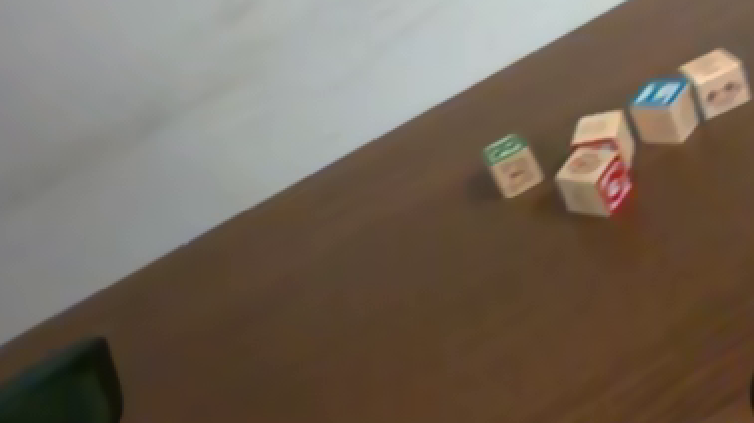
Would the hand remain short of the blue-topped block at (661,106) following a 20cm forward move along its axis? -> yep
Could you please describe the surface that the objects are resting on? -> They are resting on a dark brown surface that looks like wood.
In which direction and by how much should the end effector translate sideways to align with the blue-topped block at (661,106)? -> 13.9cm to the right
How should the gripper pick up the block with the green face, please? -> Grasp it gently by two opposite sides.
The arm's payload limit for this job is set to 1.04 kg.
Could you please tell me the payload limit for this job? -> 1.04 kg
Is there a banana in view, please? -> No, there isn't a banana in view.
